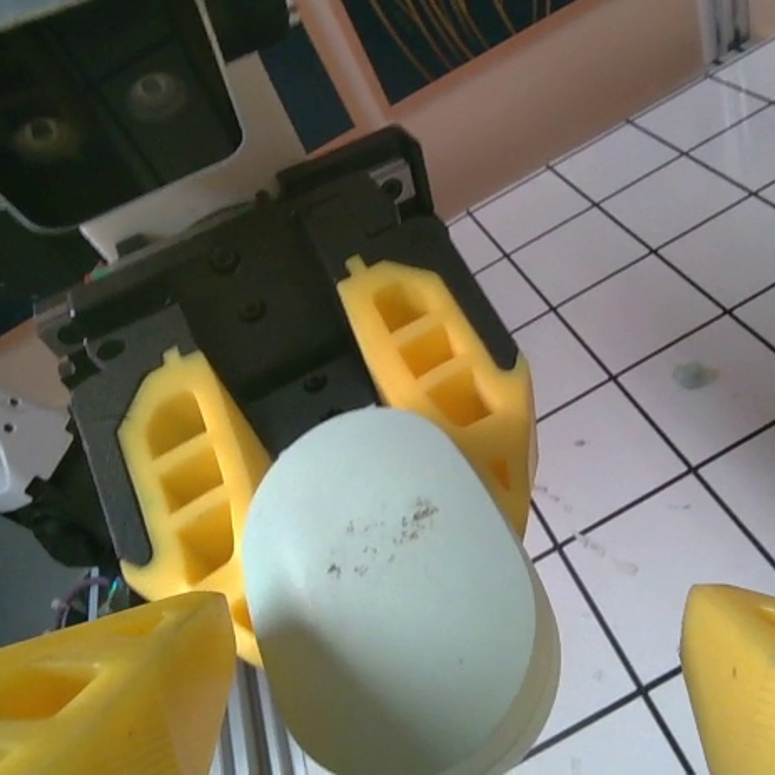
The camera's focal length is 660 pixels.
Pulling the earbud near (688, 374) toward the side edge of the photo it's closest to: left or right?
Right
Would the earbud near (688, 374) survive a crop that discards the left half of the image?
Yes
